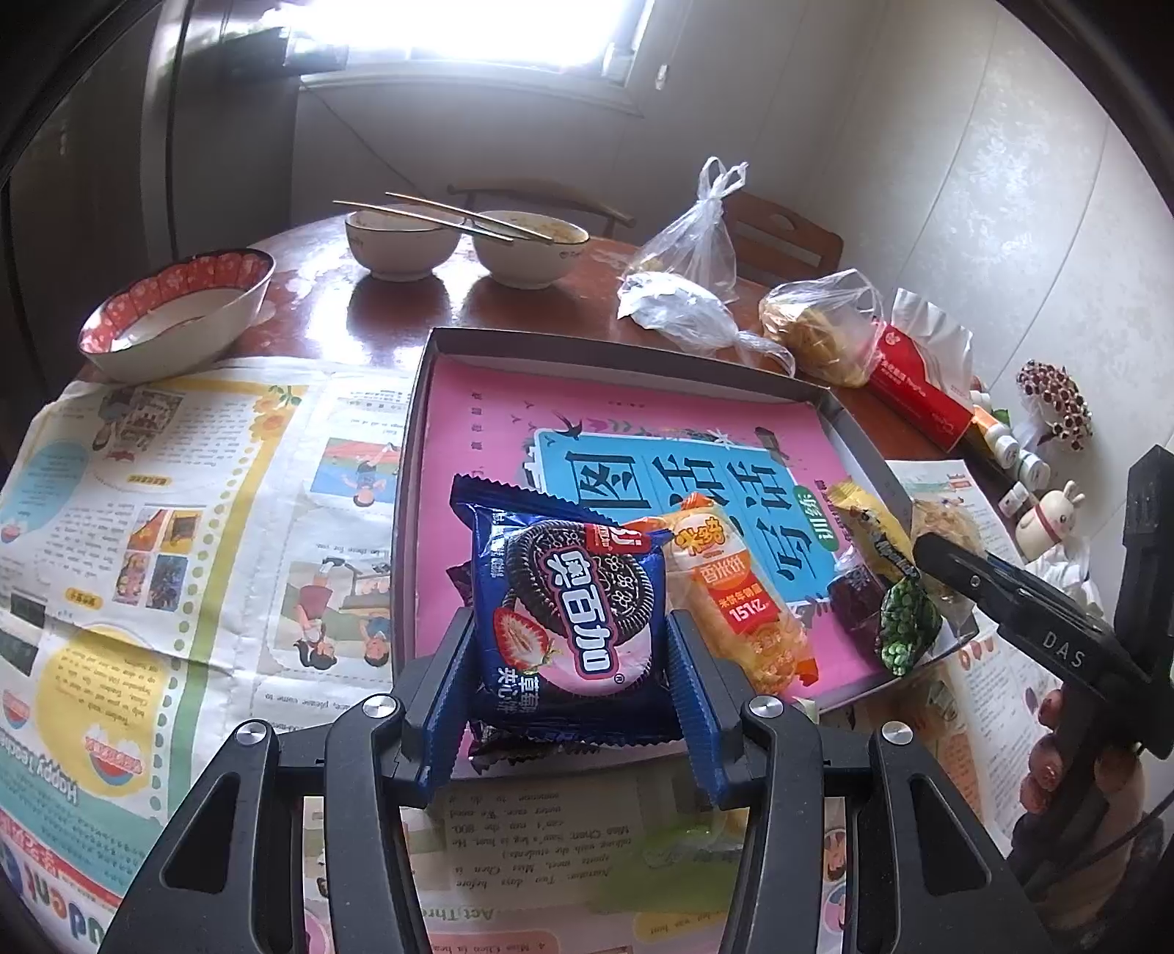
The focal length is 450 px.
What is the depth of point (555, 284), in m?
0.426
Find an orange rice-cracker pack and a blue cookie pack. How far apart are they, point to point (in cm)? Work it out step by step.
Orange rice-cracker pack: pixel (715, 581), depth ≈ 17.1 cm
Blue cookie pack: pixel (569, 588), depth ≈ 11.3 cm
Difference in the image plane ≈ 5.7 cm
Depth difference = 17.1 - 11.3 = 5.8 cm
Distance = √(difference in the image plane² + depth difference²) = √(5.7² + 5.8²) = 8.1 cm
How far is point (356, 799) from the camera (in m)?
0.050
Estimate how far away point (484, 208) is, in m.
1.008
